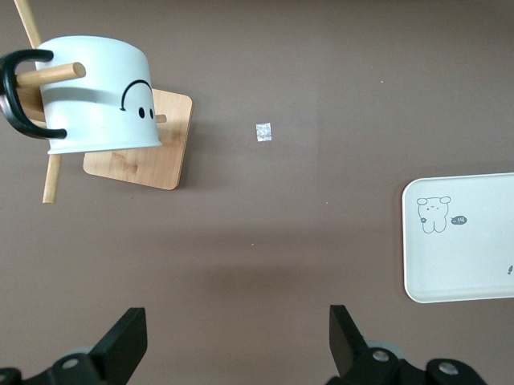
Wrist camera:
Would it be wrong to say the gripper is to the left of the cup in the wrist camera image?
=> yes
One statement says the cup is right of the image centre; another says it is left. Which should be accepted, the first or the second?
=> the second
